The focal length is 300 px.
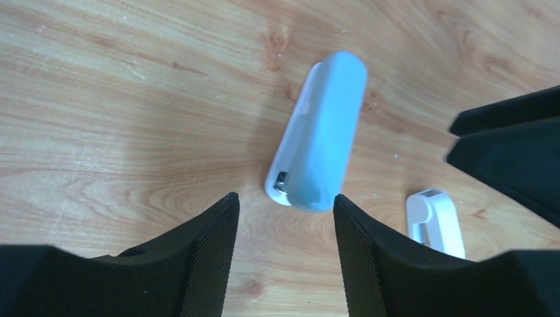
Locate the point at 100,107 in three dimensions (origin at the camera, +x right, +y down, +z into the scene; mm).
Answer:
(-100, -28, 165)

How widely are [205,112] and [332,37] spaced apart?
4.45 inches

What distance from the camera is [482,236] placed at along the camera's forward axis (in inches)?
12.60

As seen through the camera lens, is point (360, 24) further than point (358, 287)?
Yes

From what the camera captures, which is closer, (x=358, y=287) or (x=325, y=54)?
(x=358, y=287)

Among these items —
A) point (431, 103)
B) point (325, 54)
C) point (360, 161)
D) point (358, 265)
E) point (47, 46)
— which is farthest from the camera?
point (431, 103)

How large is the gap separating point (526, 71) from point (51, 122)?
45.1 centimetres

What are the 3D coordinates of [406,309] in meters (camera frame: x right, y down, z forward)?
(0.025, 0.030, 0.058)

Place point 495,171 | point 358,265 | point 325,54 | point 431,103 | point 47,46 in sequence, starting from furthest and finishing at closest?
point 431,103, point 325,54, point 47,46, point 495,171, point 358,265

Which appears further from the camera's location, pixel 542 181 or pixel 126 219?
pixel 126 219

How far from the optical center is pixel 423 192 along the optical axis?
26.1cm

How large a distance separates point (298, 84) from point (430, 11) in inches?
6.08

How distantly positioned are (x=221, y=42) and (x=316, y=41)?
7.1 cm

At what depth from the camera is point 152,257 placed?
0.226 feet

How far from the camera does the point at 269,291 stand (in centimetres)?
21.6

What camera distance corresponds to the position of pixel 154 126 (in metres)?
0.18

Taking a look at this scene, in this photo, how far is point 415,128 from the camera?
10.45 inches

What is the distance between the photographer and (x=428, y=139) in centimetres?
27.3

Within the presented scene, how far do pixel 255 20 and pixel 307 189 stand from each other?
0.387ft

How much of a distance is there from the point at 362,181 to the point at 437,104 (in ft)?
0.37

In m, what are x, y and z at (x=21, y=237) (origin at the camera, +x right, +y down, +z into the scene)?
(-0.135, 0.041, 0.154)

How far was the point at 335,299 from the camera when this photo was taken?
24.2cm

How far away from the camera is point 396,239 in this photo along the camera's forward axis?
0.09 metres
